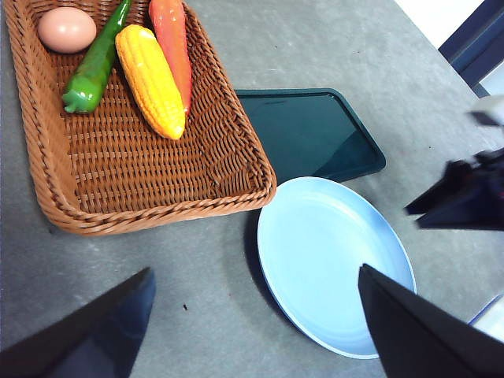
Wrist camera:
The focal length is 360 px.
If the image were rotated 180 degrees, which side of the pinkish-tan egg at (67, 29) would the corn be on, left or right?
Answer:
Left
Facing the camera, which way do I nudge the pinkish-tan egg at (67, 29) so it gets nearer the corn, my right or left?
Answer:
Left
